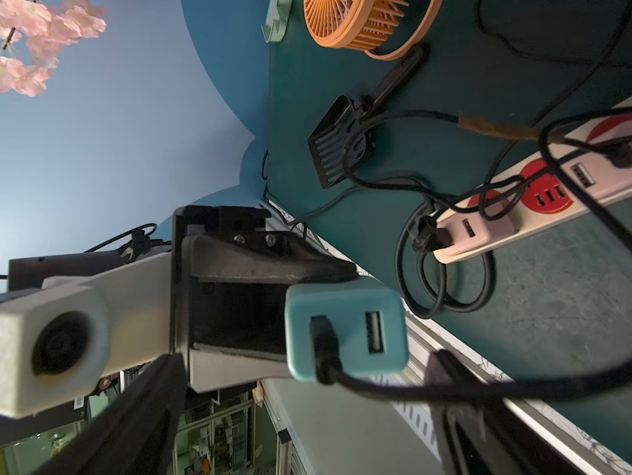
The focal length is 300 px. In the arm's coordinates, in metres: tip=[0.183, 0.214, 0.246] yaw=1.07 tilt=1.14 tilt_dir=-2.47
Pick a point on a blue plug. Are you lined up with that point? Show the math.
Blue plug: pixel (361, 305)
Spot straight below the gripper: (312, 377)
Gap right in the image ≈ 0.005 m
Gap up in the image ≈ 0.021 m
Image right, in the arm's axes = (cos(yaw), sin(yaw)) = (cos(1.07), sin(1.07)) = (0.480, 0.877)
Image up, in the arm's axes = (-sin(yaw), cos(yaw)) = (-0.877, 0.480)
Move = gap right · image right + gap up · image up = 0.005 · (0.480, 0.877) + 0.021 · (-0.877, 0.480) = (-0.016, 0.014) m
Goal = tip + move = (0.183, 0.214) + (-0.016, 0.014) = (0.167, 0.228) m
Distance to move = √((-0.016)² + 0.014²) = 0.021 m
Lined up (within 0.02 m)? 0.021 ≥ 0.02, so no
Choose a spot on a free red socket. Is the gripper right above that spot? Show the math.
Free red socket: pixel (546, 199)
Spot straight below the gripper: (312, 377)
Gap right in the image ≈ -0.033 m (measured parallel to the ground, though from here the point appears right of the landing spot)
Gap up in the image ≈ 0.041 m
Image right, in the arm's axes = (cos(yaw), sin(yaw)) = (cos(1.07), sin(1.07)) = (0.480, 0.877)
Image up, in the arm's axes = (-sin(yaw), cos(yaw)) = (-0.877, 0.480)
Move = gap right · image right + gap up · image up = -0.033 · (0.480, 0.877) + 0.041 · (-0.877, 0.480) = (-0.052, -0.009) m
Goal = tip + move = (0.183, 0.214) + (-0.052, -0.009) = (0.131, 0.205) m
Distance to move = √((-0.052)² + (-0.009)²) = 0.053 m
Lined up (within 0.02 m)? 0.053 ≥ 0.02, so no
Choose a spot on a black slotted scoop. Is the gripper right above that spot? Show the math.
Black slotted scoop: pixel (346, 114)
Spot straight below the gripper: (312, 377)
Gap right in the image ≈ -0.293 m (measured parallel to the ground, though from here the point appears right of the landing spot)
Gap up in the image ≈ 0.135 m
Image right, in the arm's axes = (cos(yaw), sin(yaw)) = (cos(1.07), sin(1.07)) = (0.480, 0.877)
Image up, in the arm's axes = (-sin(yaw), cos(yaw)) = (-0.877, 0.480)
Move = gap right · image right + gap up · image up = -0.293 · (0.480, 0.877) + 0.135 · (-0.877, 0.480) = (-0.259, -0.192) m
Goal = tip + move = (0.183, 0.214) + (-0.259, -0.192) = (-0.076, 0.022) m
Distance to move = √((-0.259)² + (-0.192)²) = 0.322 m
Lined up (within 0.02 m)? 0.322 ≥ 0.02, so no
